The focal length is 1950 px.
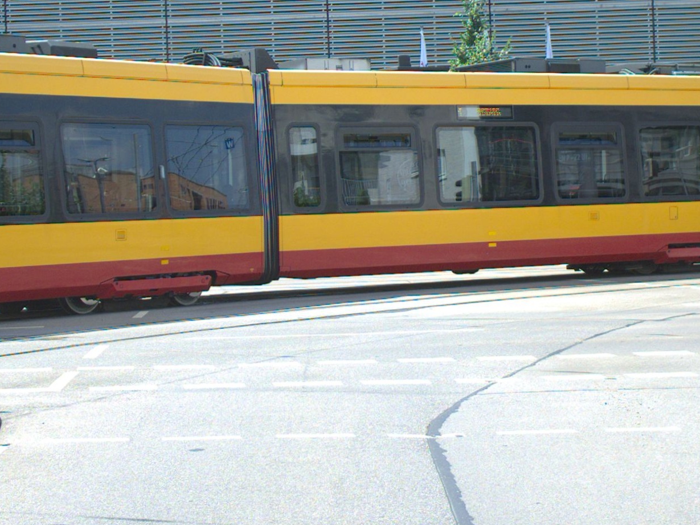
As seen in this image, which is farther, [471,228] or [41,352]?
[471,228]

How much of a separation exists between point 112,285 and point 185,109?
276 cm

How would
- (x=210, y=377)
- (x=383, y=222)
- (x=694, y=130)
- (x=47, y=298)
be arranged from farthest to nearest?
(x=694, y=130) > (x=383, y=222) > (x=47, y=298) > (x=210, y=377)

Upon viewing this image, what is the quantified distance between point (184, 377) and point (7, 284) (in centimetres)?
797

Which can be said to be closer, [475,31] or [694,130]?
[694,130]

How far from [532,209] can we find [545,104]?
1.69 m

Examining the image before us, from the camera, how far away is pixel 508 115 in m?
30.3

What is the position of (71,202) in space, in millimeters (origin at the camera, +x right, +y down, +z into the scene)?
(-3510, -755, 24549)

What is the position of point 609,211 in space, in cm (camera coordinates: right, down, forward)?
(414, -81, 3130)

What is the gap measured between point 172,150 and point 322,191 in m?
2.54

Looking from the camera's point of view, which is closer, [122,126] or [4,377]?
[4,377]

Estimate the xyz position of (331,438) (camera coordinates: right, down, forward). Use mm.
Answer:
(-114, 1070, 11982)

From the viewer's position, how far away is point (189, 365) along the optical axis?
16.9 m

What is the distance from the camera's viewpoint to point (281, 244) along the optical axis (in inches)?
1095

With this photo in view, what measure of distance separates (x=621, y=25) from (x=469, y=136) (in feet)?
108

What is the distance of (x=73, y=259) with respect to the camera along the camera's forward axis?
80.0ft

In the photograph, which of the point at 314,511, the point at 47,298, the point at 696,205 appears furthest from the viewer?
the point at 696,205

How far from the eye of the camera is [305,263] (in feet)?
93.0

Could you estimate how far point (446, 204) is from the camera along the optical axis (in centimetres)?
2963

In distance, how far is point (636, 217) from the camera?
3170 cm

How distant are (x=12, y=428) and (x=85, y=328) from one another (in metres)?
9.66

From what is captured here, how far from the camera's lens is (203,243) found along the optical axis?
26454mm

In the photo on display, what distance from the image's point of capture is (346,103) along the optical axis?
28.7 m
